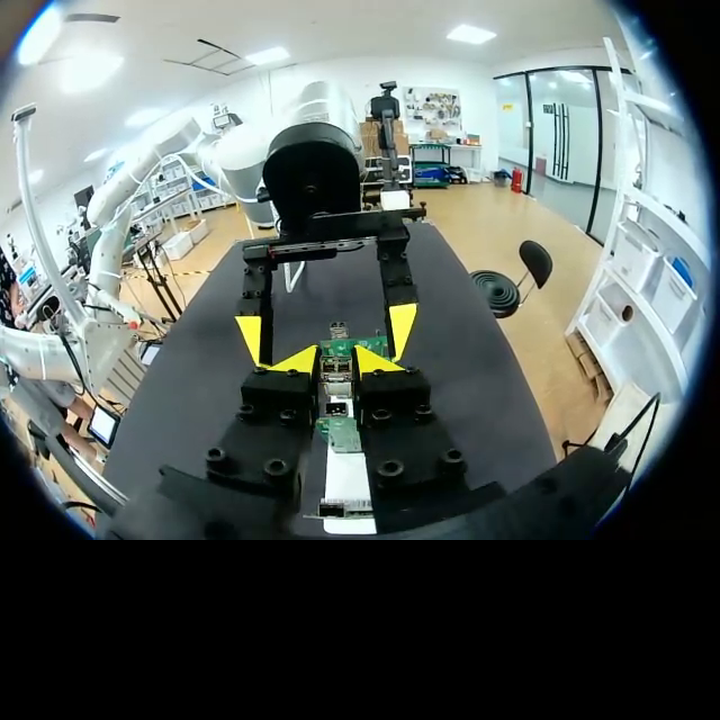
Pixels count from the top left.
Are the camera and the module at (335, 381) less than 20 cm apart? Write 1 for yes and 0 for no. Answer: 1
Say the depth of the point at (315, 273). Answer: The depth is 56.4 cm.
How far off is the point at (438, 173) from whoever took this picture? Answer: I'd say 363.2 cm.
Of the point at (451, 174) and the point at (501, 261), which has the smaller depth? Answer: The point at (501, 261) is closer.
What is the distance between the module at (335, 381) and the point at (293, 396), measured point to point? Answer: 4.0 cm
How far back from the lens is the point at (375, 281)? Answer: Looks like 51.2 cm.
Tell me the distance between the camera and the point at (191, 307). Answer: The depth is 49.3 cm.
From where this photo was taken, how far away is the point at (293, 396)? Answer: It's about 7.1 cm away.
